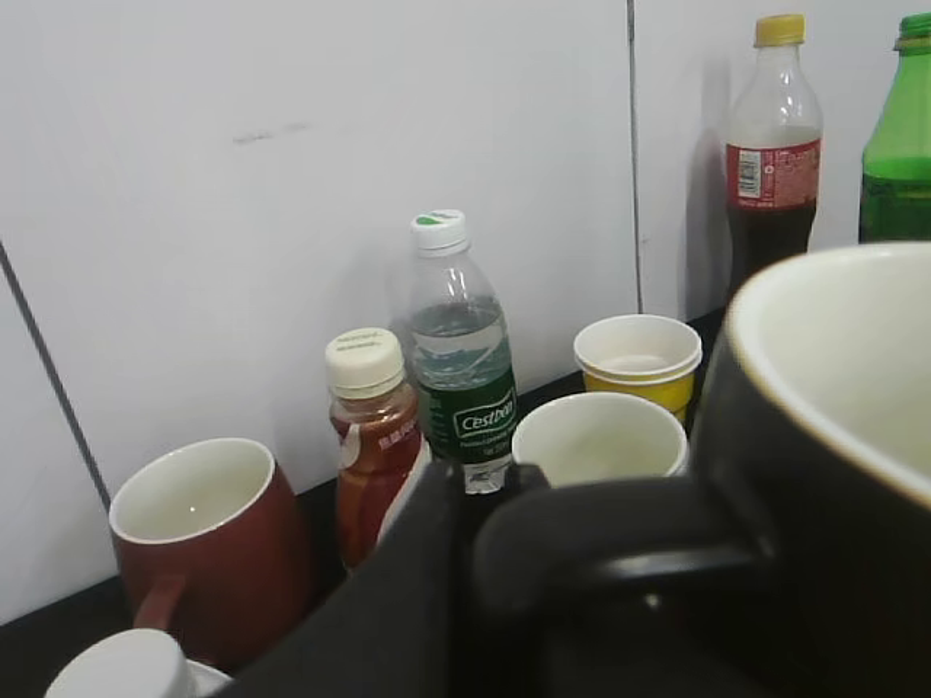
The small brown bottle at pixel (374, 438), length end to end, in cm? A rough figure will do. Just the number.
8
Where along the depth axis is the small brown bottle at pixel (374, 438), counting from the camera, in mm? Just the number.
285
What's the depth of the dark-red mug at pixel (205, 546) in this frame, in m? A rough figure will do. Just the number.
0.31
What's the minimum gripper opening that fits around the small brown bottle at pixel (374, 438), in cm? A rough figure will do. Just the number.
3
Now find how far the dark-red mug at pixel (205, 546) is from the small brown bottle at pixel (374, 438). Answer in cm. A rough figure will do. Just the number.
9
